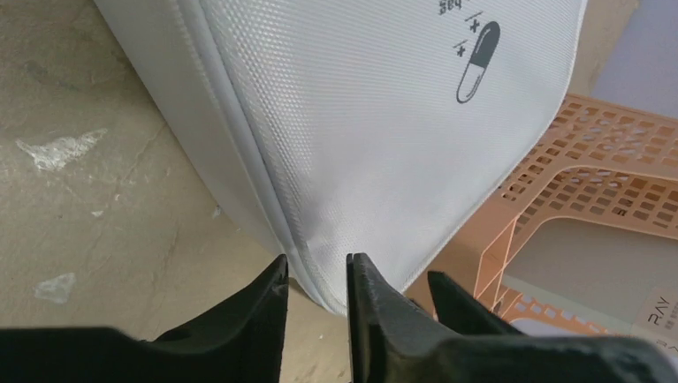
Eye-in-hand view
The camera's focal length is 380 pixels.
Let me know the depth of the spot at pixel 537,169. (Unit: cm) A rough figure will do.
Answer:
42cm.
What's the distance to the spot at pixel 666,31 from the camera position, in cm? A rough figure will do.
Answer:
69cm.
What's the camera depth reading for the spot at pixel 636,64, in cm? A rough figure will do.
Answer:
71cm.
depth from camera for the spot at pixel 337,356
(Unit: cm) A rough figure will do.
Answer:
43cm.
